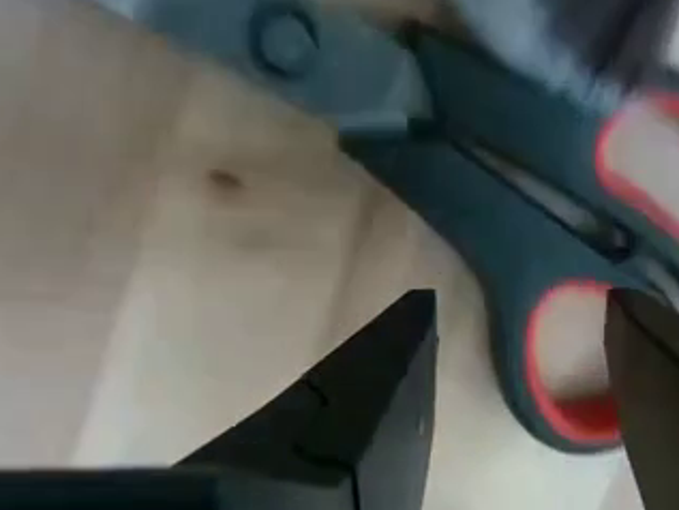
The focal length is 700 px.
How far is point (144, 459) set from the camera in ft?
0.446

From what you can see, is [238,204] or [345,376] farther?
[238,204]

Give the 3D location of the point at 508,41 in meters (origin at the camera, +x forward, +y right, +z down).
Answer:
(0.108, 0.027, -0.034)

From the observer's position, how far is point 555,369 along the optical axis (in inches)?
5.72

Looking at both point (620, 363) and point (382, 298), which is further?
point (382, 298)

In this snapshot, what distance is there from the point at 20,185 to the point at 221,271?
0.032m

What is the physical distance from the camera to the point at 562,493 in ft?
0.523

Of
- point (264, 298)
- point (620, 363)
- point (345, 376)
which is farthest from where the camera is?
point (264, 298)

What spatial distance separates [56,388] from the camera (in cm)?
12.8

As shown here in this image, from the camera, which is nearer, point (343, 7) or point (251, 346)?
point (343, 7)

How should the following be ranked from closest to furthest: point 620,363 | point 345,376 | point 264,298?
1. point 345,376
2. point 620,363
3. point 264,298

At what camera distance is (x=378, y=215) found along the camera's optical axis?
4.90 inches

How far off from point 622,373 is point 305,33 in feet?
0.231

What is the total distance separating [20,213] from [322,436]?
2.81 inches

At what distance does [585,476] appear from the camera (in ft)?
0.520

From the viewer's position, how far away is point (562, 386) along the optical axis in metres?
0.147

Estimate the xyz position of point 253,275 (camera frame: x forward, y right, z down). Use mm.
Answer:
(125, -14, 3)

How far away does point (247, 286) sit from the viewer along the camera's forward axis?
0.126 meters

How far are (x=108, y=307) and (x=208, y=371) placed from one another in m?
0.020

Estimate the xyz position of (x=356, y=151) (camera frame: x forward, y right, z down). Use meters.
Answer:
(0.114, 0.003, -0.017)

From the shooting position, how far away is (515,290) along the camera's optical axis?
12.5 centimetres

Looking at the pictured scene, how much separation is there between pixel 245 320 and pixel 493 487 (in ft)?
0.227

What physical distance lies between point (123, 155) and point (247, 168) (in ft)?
0.060
